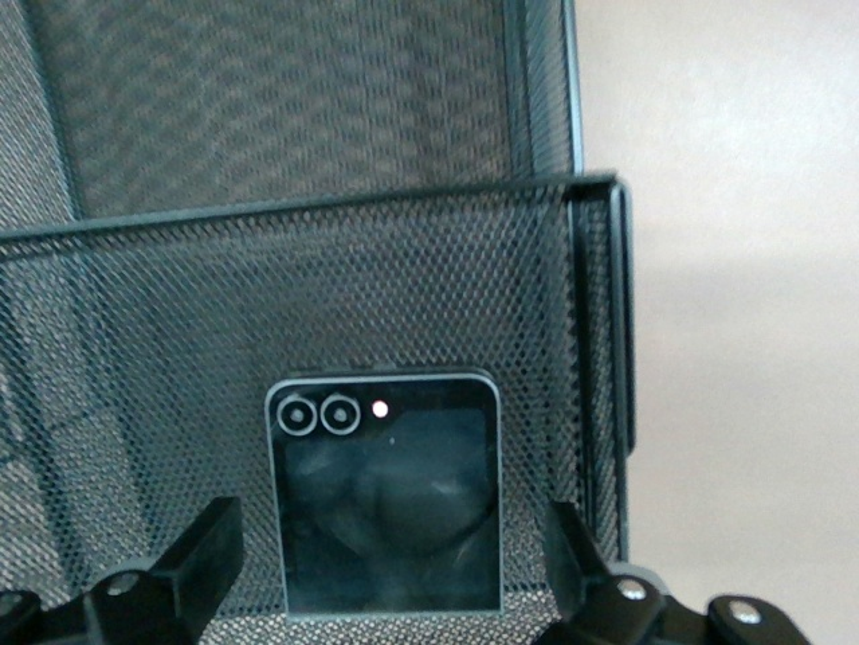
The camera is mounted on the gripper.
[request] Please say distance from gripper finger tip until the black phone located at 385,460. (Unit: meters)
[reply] 0.019
